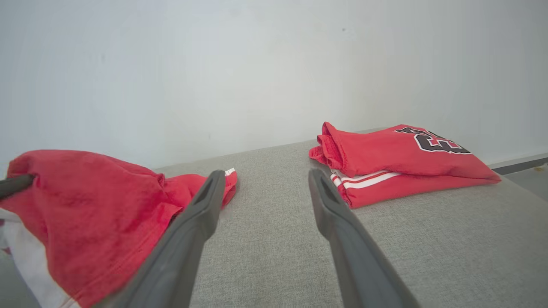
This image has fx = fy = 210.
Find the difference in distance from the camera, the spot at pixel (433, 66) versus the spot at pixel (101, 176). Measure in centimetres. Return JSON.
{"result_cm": 31.1}
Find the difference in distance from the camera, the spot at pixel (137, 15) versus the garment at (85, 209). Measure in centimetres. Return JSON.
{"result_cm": 25.4}
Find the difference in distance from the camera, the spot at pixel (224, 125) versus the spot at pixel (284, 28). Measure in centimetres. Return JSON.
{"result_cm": 9.4}
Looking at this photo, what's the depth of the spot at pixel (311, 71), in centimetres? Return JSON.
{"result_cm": 52.4}
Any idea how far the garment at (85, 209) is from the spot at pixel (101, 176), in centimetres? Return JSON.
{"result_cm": 3.8}
